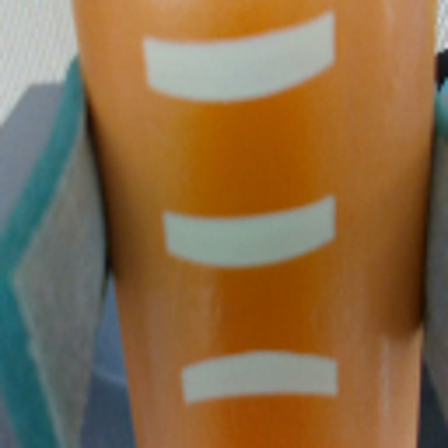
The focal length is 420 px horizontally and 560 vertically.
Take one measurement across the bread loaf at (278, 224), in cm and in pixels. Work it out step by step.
Physical size: about 5.5 cm
Edge pixels: (110, 224), (425, 224)
Apparent size = 425 - 110 = 315 px
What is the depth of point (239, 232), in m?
0.064
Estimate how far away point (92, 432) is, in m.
0.310
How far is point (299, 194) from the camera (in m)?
0.063
